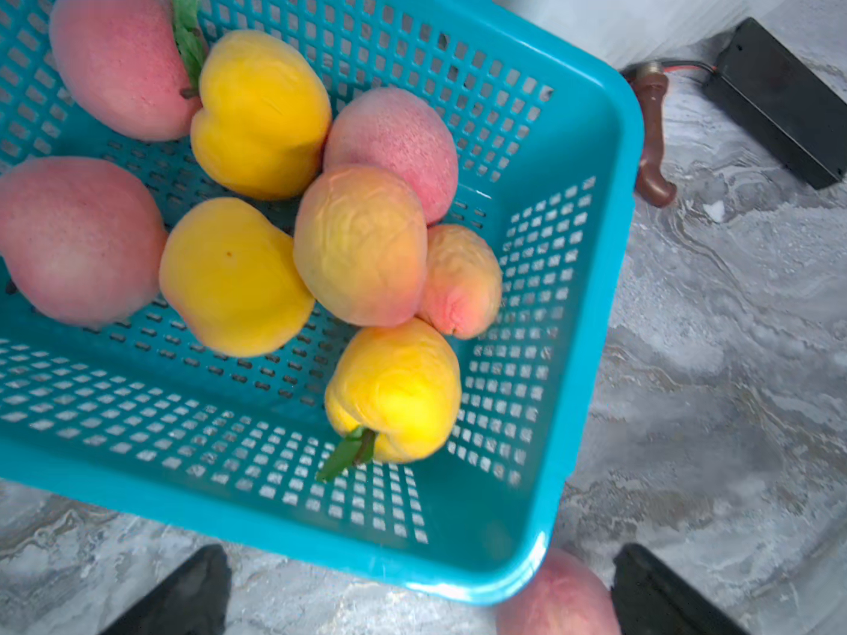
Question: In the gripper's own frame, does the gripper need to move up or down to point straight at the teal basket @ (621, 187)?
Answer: up

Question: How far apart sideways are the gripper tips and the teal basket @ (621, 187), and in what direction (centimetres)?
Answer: 10.3 to the right

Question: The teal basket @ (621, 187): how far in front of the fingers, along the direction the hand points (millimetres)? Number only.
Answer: 159

